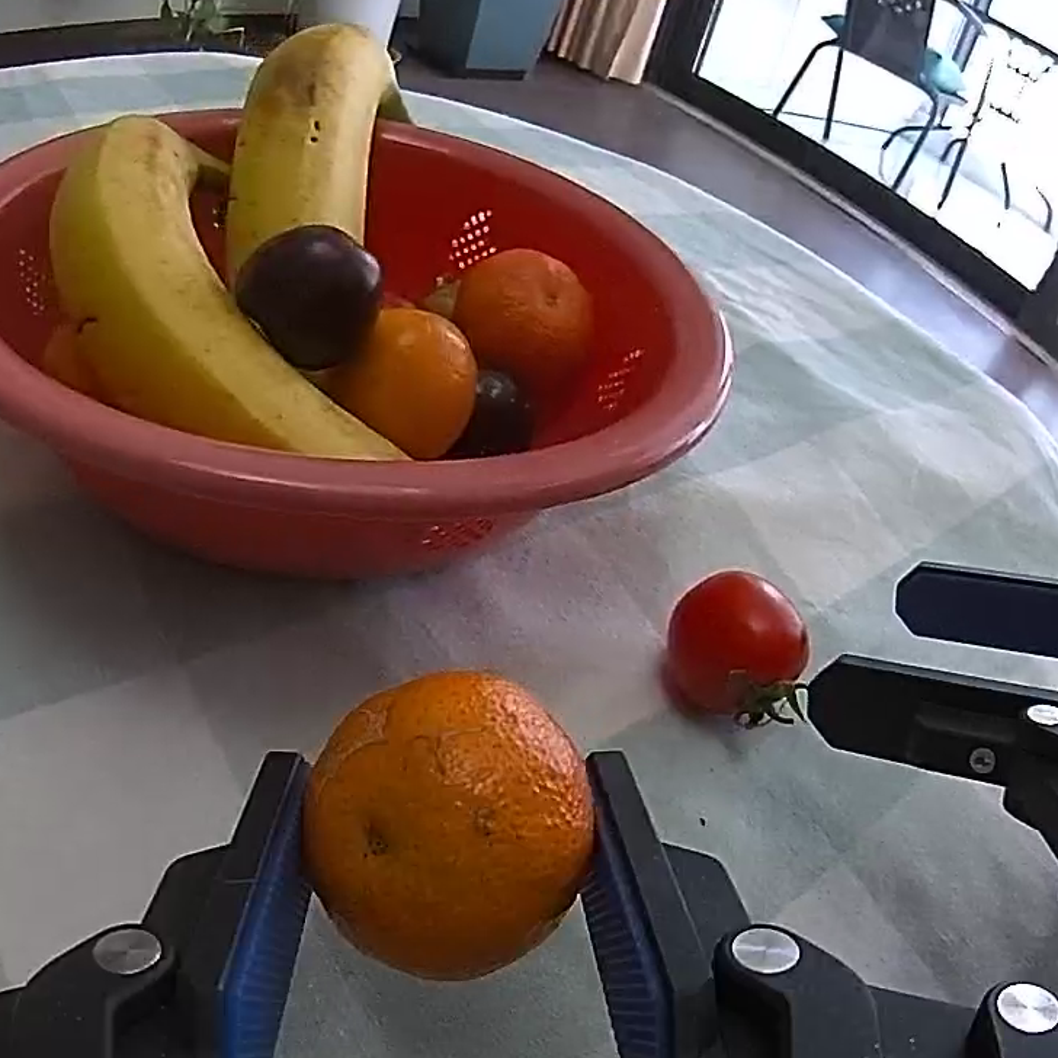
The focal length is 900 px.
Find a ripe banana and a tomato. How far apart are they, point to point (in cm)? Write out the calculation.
Ripe banana: pixel (304, 148), depth ~ 21.7 cm
Tomato: pixel (740, 640), depth ~ 18.8 cm
Offset in the image plane ~ 16.0 cm
Depth offset = 21.7 - 18.8 = 2.9 cm
Straight-line distance = sqrt(offset in the image plane**2 + depth offset**2) = sqrt(16.0**2 + 2.9**2) = 16.3 cm
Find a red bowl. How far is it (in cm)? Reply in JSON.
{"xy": [449, 201], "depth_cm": 27.4}
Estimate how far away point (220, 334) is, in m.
0.168
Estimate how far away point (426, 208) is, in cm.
27.6
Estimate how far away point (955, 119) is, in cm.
230.8
